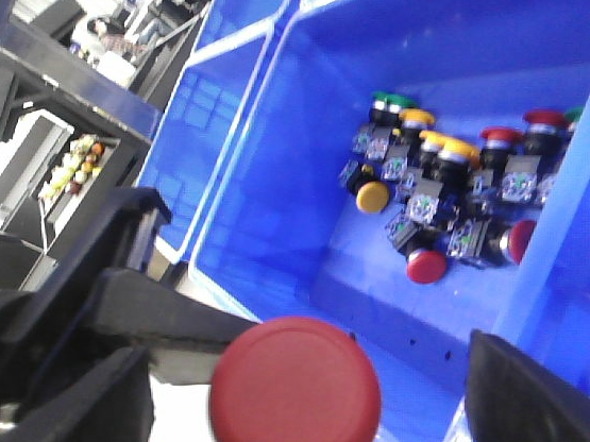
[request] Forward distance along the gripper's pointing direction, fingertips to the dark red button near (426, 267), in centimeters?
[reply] Roughly 34.8 cm.
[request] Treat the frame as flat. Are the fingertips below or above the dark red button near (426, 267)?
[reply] Below.
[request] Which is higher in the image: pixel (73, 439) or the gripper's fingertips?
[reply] The gripper's fingertips.
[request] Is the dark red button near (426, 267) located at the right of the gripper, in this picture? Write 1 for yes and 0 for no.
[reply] 1
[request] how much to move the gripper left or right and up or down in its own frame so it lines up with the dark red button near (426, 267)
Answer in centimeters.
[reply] 11.4 cm right / 12.6 cm down.
